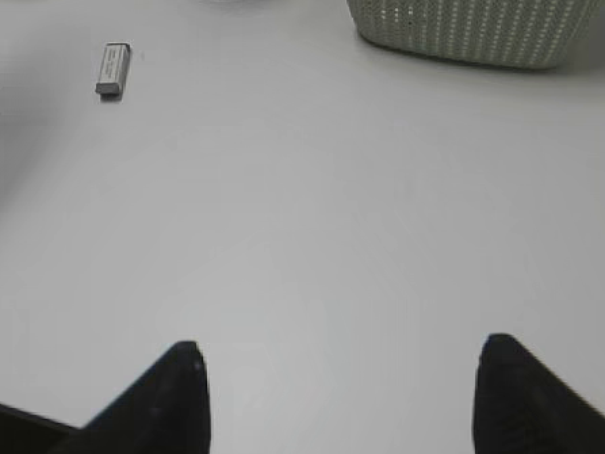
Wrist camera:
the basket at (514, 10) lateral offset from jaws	124mm to the right
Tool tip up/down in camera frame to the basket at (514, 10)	up
